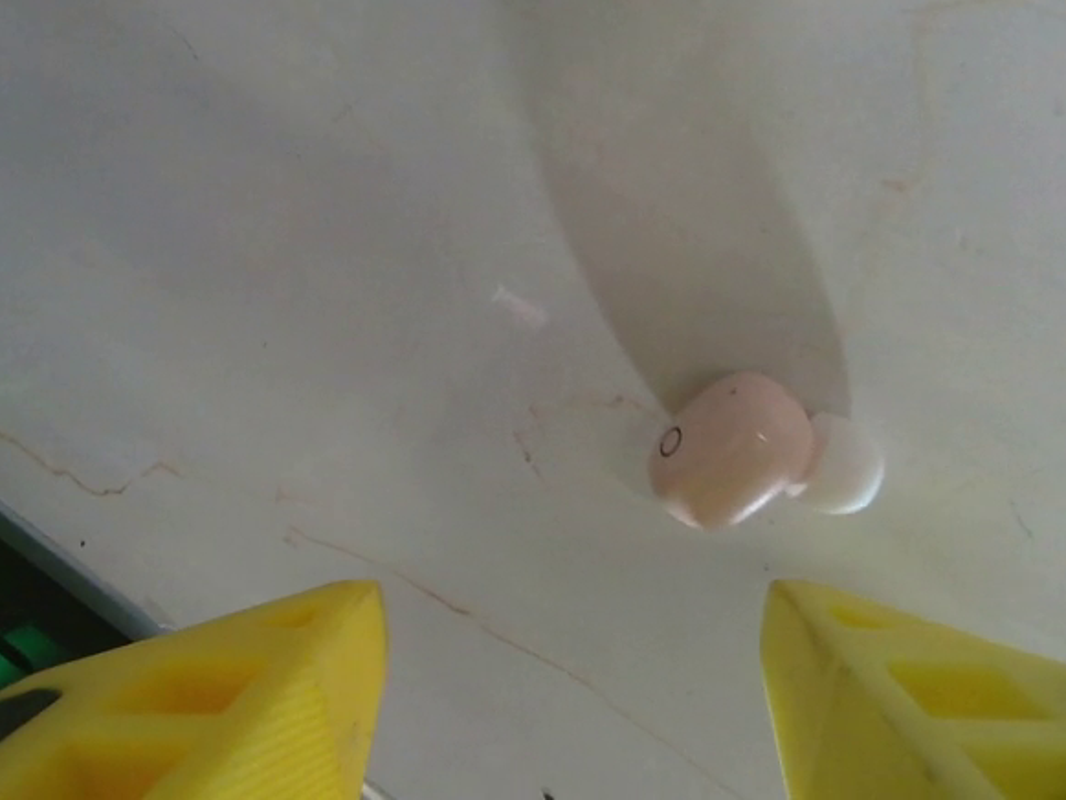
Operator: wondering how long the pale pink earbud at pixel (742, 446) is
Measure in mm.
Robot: 28
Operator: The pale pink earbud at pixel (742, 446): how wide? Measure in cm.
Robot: 1.7
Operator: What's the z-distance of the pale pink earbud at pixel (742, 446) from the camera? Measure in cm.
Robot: 9.2
